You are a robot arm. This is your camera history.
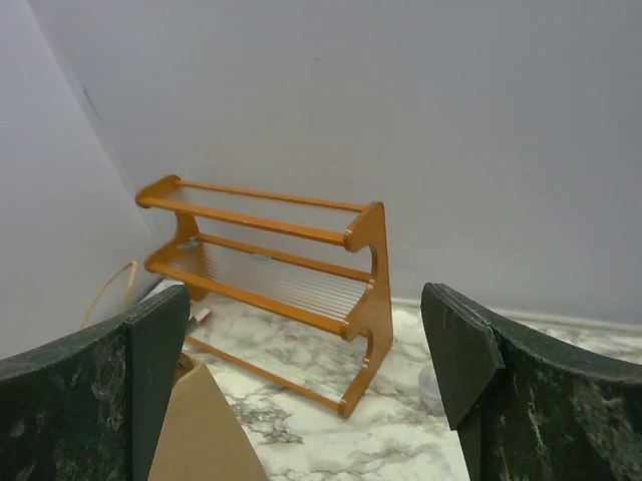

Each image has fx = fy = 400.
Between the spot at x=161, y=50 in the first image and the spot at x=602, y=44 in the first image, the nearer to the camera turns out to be the spot at x=602, y=44 in the first image.
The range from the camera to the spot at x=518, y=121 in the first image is 59 centimeters.
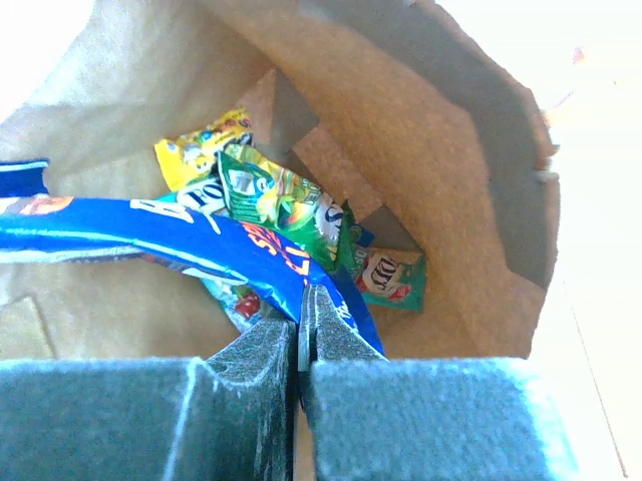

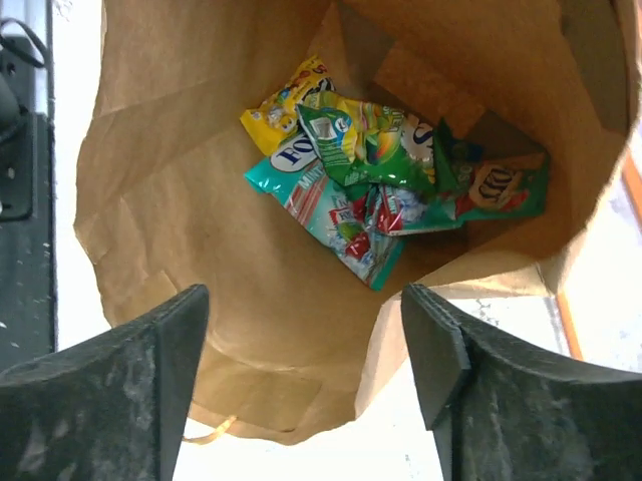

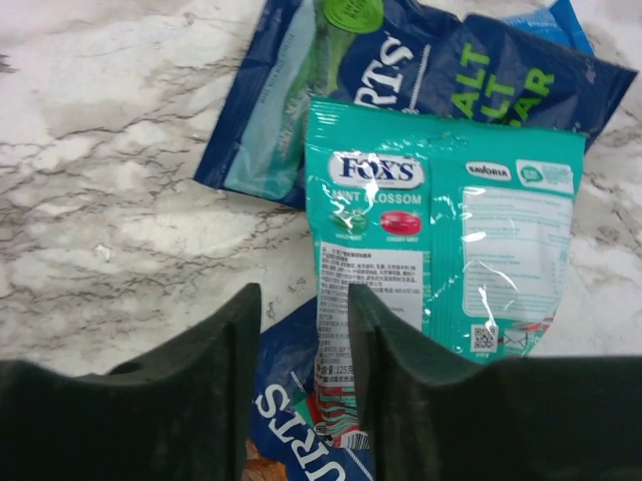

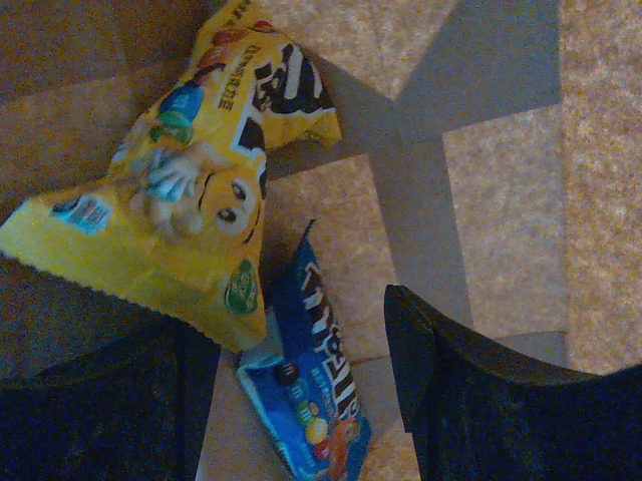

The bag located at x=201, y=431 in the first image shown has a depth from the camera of 38 centimeters.
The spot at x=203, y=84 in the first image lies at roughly 73 centimeters from the camera.
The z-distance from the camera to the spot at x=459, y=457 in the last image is 8 centimeters.
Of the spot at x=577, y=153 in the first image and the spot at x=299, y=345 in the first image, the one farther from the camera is the spot at x=299, y=345 in the first image.
